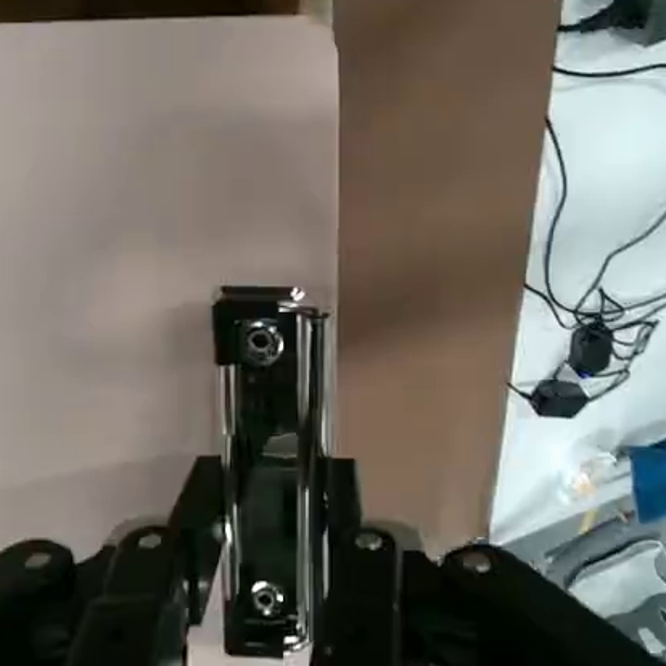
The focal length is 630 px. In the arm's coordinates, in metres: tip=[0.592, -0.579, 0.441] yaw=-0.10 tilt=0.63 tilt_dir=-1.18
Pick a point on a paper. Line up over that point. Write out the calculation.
Paper: at (34, 216)
Spot straight below the gripper: (278, 491)
Offset right in the image ≈ -0.042 m
Offset up in the image ≈ 0.060 m
Image right, in the arm's axes = (cos(yaw), sin(yaw)) = (cos(-0.10), sin(-0.10)) = (0.995, -0.100)
Image up, in the arm's axes = (-sin(yaw), cos(yaw)) = (0.100, 0.995)
Move = offset right × image right + offset up × image up = -0.042 × (0.995, -0.100) + 0.060 × (0.100, 0.995) = (-0.036, 0.064) m
Goal = tip + move = (0.592, -0.579) + (-0.036, 0.064) = (0.556, -0.515) m
Length of the move = √((-0.036)² + 0.064²) = 0.073 m
Already lined up (within 0.02 m)? 0.073 ≥ 0.02, so no
